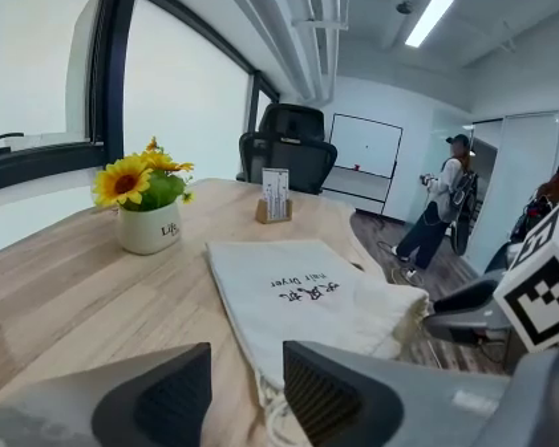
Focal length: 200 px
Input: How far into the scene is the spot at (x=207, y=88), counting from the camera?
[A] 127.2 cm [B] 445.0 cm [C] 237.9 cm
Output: A
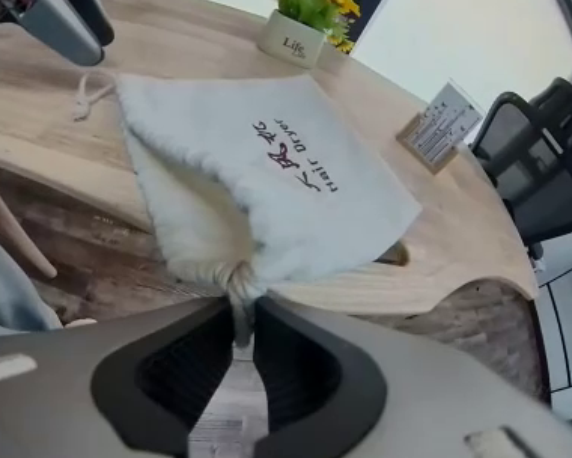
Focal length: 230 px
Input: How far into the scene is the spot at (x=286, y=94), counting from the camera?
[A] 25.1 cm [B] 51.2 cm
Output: A
